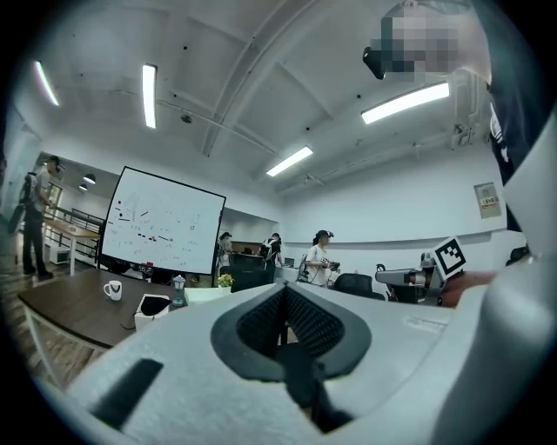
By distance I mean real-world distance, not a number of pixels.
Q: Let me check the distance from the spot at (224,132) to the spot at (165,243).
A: 2.48 metres
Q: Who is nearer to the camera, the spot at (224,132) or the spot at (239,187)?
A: the spot at (224,132)
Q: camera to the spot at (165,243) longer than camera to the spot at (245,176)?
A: no
